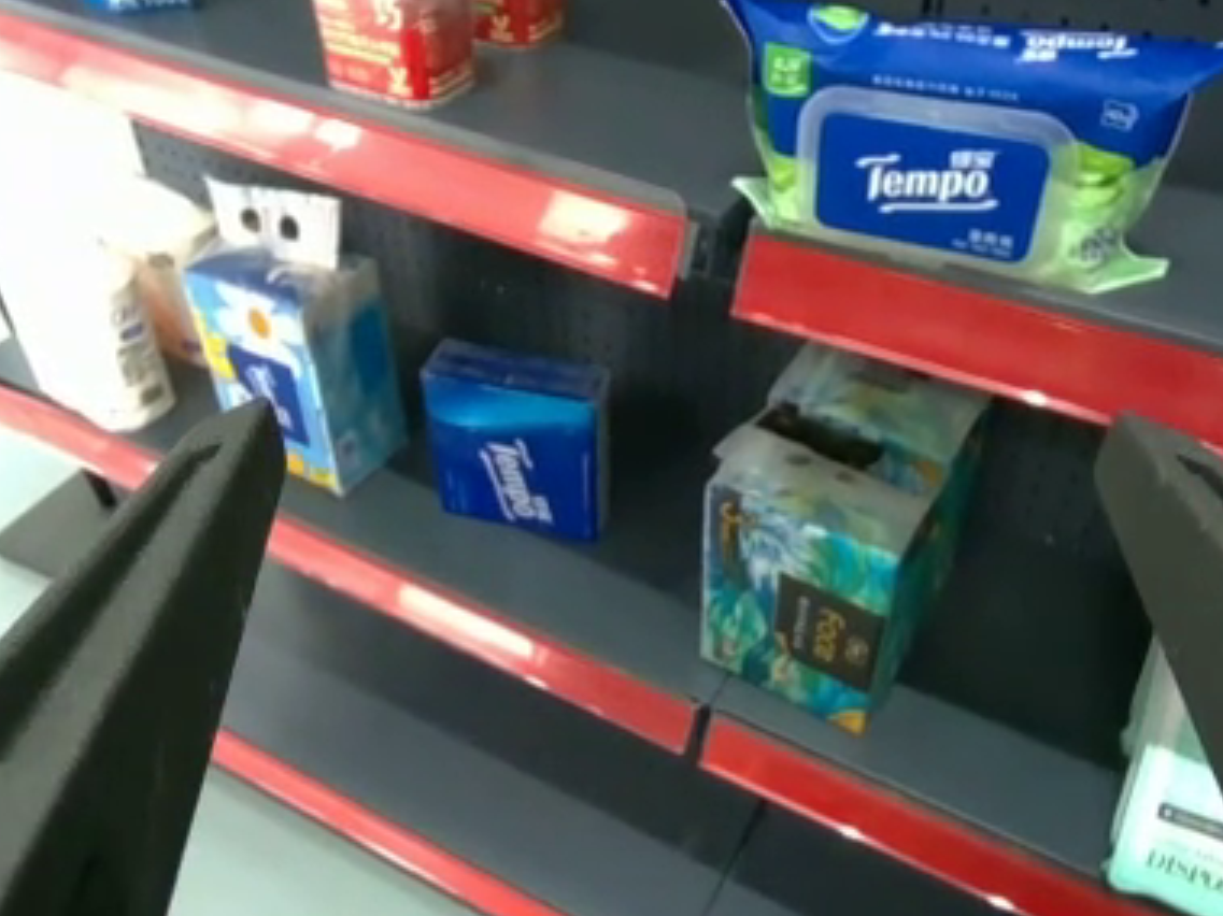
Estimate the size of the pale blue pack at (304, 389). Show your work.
True size ≈ 21.0 cm
Opposite edges: (276, 260), (327, 489)
Apparent size = √((327 - 276)² + (489 - 260)²) = 235 px
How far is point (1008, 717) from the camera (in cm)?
76.2
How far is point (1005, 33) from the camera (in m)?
0.413
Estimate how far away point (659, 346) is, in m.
0.979
